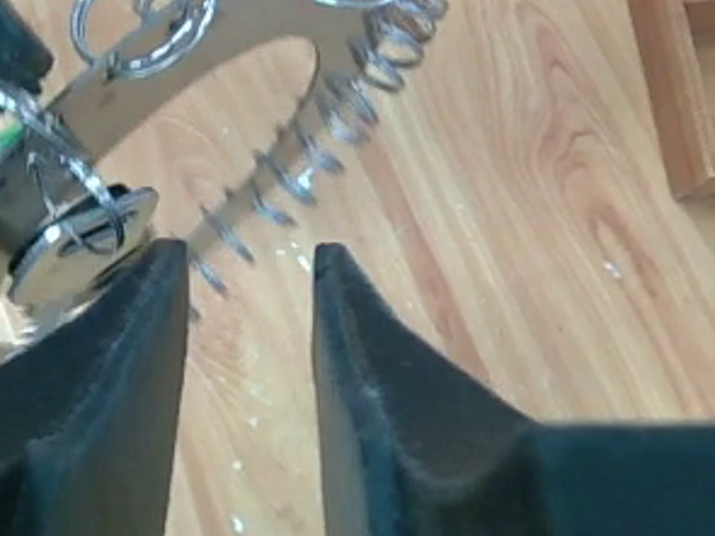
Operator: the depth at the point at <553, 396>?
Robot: I'd say 470 millimetres.
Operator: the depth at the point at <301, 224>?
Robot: I'd say 477 millimetres.
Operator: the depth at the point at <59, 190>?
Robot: I'd say 128 millimetres.
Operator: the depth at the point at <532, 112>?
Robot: I'd say 495 millimetres.
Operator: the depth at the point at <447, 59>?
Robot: I'd say 498 millimetres.
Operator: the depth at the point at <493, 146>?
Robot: I'd say 491 millimetres.
